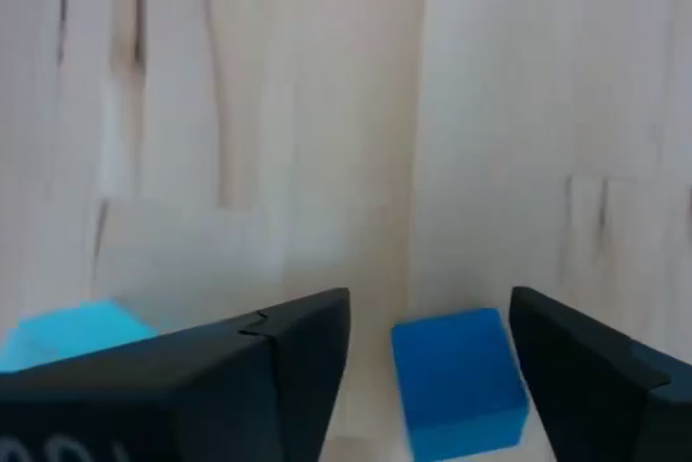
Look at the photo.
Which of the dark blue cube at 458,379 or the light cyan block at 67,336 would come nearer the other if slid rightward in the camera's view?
the light cyan block
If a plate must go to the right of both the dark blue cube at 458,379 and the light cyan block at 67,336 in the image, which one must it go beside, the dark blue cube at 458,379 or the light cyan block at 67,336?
the dark blue cube
